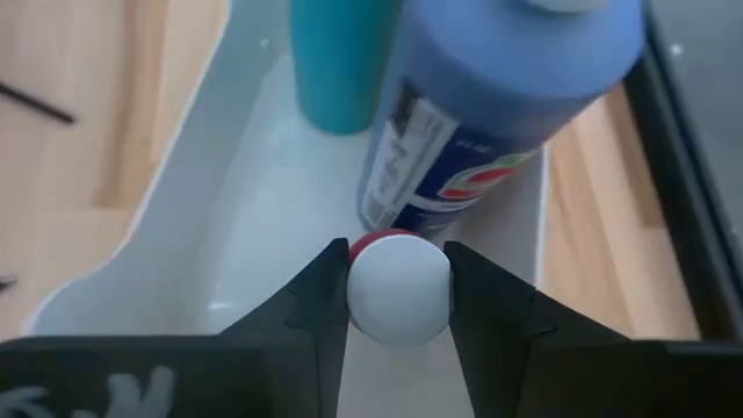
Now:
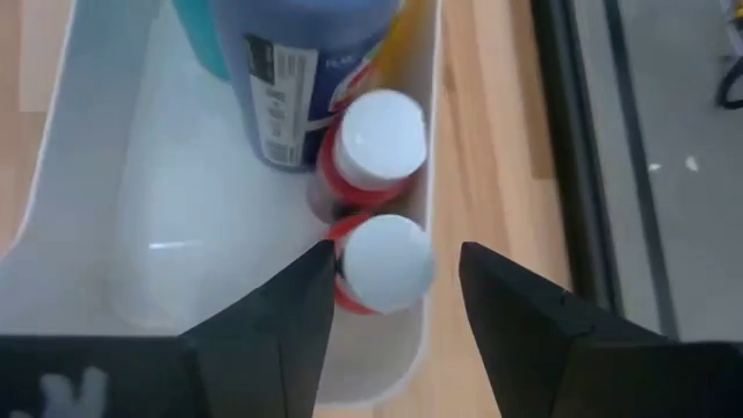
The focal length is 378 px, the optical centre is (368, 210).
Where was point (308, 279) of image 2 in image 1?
on the gripper
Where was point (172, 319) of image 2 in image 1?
hidden
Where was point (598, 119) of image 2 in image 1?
[712, 163]
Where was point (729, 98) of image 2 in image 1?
out of view
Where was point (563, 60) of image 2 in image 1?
[663, 106]
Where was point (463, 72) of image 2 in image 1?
hidden
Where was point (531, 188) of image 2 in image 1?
[641, 238]
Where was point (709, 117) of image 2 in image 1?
out of view
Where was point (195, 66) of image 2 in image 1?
[300, 118]
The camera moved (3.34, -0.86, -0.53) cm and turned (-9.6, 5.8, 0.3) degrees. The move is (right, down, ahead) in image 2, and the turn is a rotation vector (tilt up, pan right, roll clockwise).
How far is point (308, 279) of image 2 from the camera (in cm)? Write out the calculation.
Same point in image 1: it moves with the camera, so can't triangulate
Depth by eye ≈ 7.7 cm
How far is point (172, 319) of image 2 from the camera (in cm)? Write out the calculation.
Same point in image 1: hidden, so can't triangulate
Depth by eye ≈ 18.3 cm
